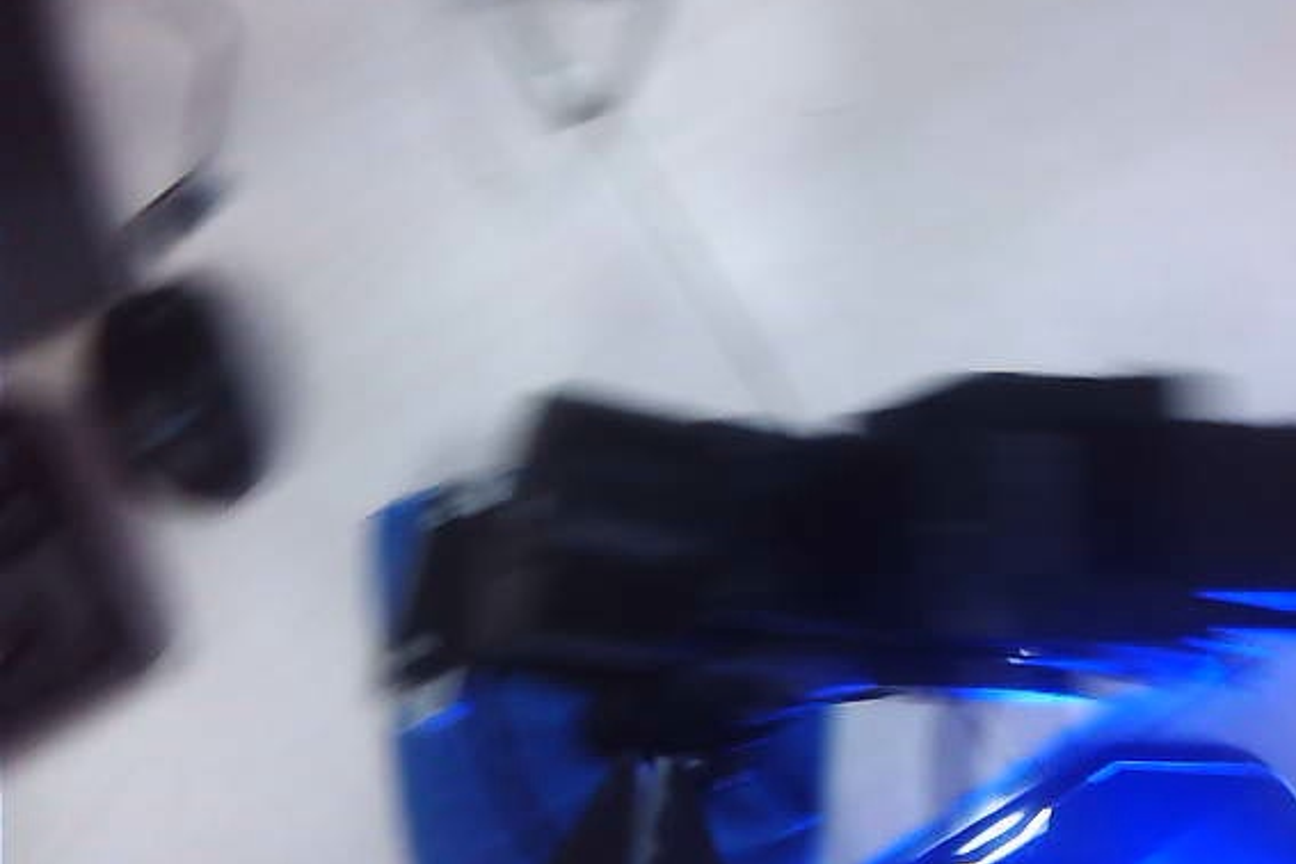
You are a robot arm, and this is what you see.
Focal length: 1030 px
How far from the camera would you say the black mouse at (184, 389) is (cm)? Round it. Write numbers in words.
forty-four centimetres
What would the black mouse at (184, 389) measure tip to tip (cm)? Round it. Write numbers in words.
ten centimetres
